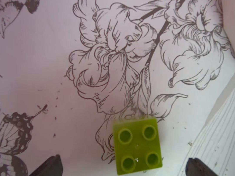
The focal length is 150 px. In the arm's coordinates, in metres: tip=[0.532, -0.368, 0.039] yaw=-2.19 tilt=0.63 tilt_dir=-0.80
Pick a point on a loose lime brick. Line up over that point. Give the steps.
Loose lime brick: at (137, 145)
Going straight down, the gripper lands at: (125, 166)
Gap right in the image ≈ 0.008 m
Gap up in the image ≈ 0.012 m
Image right, in the arm's axes = (cos(yaw), sin(yaw)) = (cos(-2.19), sin(-2.19)) = (-0.580, -0.814)
Image up, in the arm's axes = (-sin(yaw), cos(yaw)) = (0.814, -0.580)
Move = gap right · image right + gap up · image up = 0.008 · (-0.580, -0.814) + 0.012 · (0.814, -0.580) = (0.005, -0.013) m
Target = tip + move = (0.532, -0.368) + (0.005, -0.013) = (0.537, -0.381) m
Length of the move = √(0.005² + (-0.013)²) = 0.014 m
Lined up already (within 0.02 m)? 0.014 < 0.02, so yes
